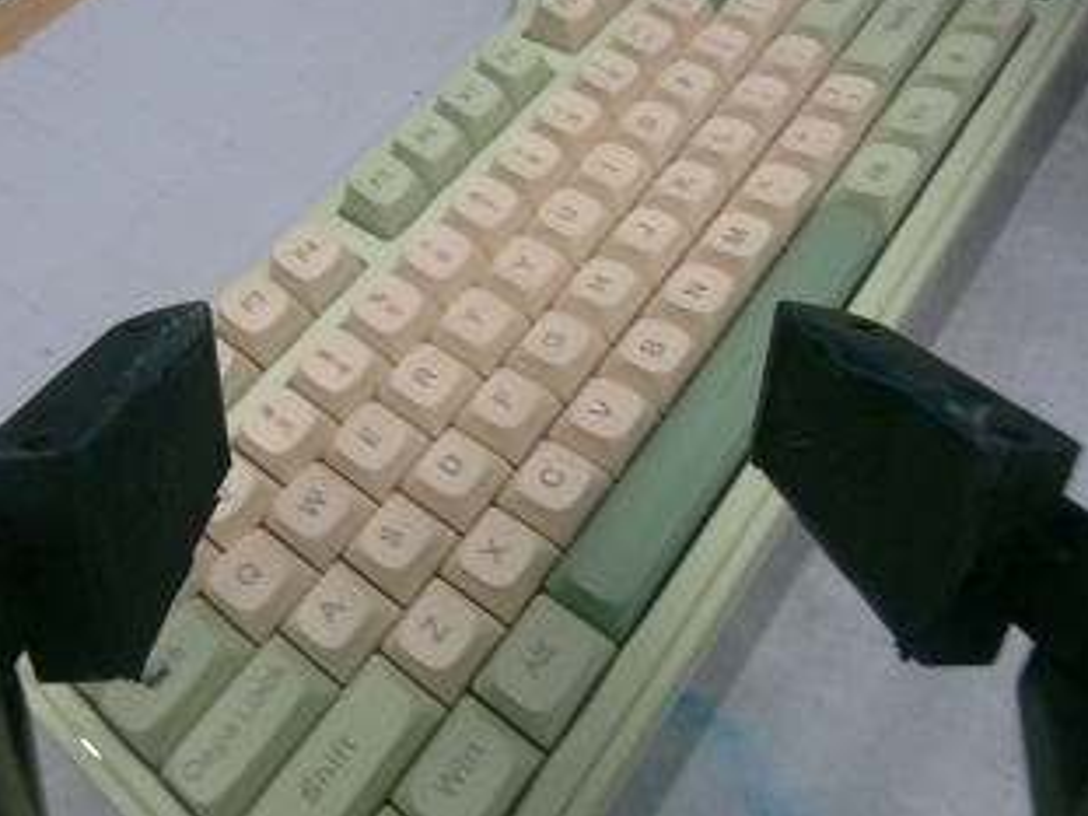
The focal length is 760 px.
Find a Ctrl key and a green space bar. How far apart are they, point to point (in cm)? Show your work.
Ctrl key: pixel (225, 758), depth ≈ 13.6 cm
Green space bar: pixel (638, 530), depth ≈ 14.7 cm
Gap across the image ≈ 8.6 cm
Depth gap = 14.7 - 13.6 = 1.1 cm
Total distance = √(gap across the image² + depth gap²) = √(8.6² + 1.1²) = 8.7 cm
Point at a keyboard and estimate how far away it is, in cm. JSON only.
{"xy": [711, 148], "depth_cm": 19.4}
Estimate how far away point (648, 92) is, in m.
0.211
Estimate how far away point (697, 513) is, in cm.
15.0
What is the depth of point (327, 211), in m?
0.206
